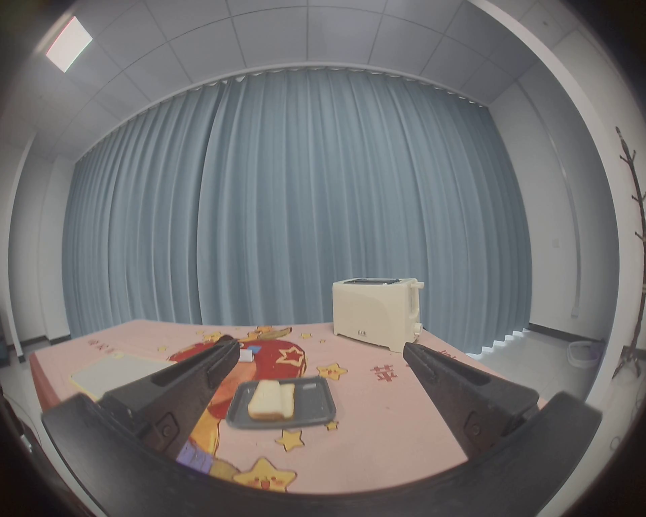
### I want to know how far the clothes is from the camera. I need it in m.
I can't tell, because I don't see any clothes.

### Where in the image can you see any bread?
272,399

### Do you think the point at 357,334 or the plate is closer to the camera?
The plate

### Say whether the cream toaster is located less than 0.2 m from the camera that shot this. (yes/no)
No

